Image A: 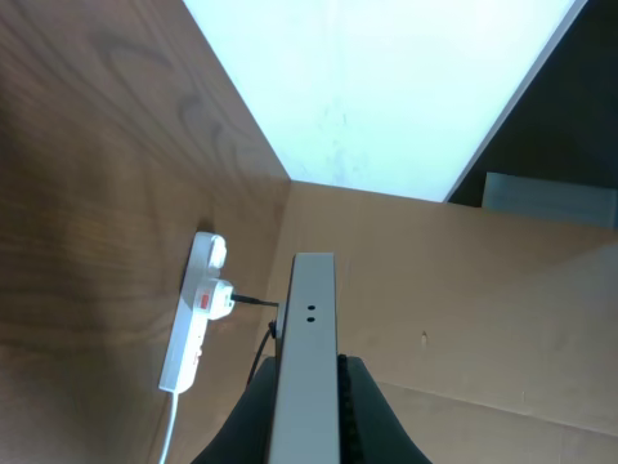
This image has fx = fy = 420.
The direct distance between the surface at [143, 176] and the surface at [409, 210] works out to 65.5cm.
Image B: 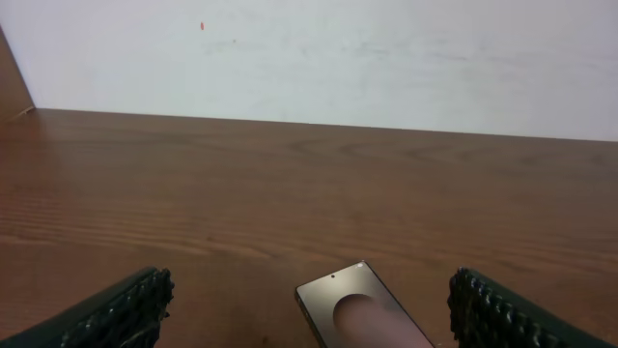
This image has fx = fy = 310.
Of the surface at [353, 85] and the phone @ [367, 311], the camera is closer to the phone @ [367, 311].
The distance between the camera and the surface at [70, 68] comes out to 57.4cm.
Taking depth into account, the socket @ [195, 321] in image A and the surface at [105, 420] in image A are 15.1cm apart.
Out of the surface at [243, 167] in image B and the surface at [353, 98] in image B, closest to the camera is the surface at [243, 167] in image B.
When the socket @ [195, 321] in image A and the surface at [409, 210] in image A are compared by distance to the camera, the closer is the socket @ [195, 321] in image A.
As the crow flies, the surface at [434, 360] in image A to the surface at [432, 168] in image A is 39.9cm.
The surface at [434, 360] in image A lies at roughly 85.8cm from the camera.
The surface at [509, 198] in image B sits 43.4cm from the camera.
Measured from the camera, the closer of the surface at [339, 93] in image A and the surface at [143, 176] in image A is the surface at [143, 176] in image A.
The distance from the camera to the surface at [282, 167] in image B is 46.9cm.
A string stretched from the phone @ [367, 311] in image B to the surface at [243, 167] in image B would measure 28.2cm.
